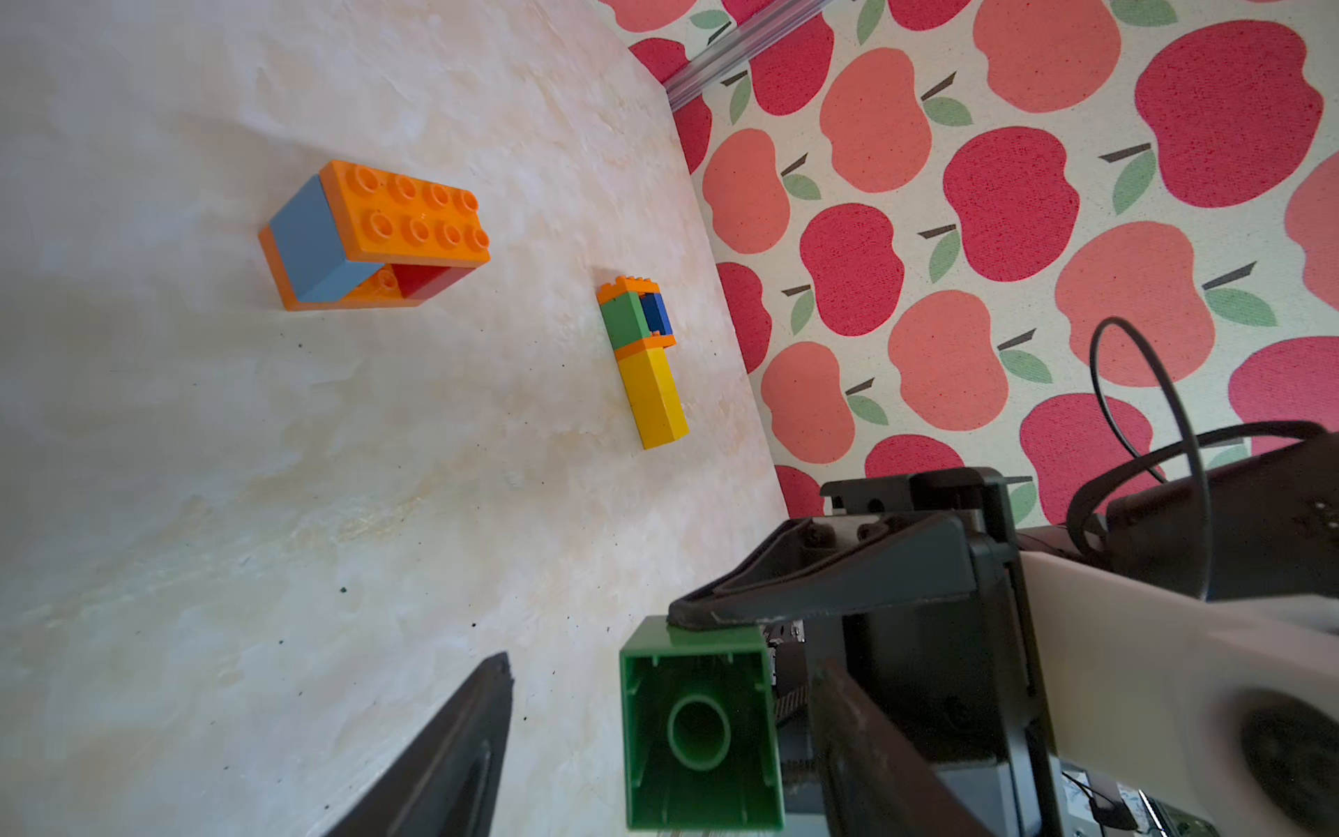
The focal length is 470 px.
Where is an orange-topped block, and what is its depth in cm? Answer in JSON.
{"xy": [402, 219], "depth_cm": 18.6}
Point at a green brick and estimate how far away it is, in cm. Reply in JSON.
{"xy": [699, 722], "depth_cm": 9.9}
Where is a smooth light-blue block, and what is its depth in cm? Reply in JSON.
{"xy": [323, 274], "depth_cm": 18.1}
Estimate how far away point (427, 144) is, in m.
0.287
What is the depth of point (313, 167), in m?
0.221
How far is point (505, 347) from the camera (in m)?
0.299
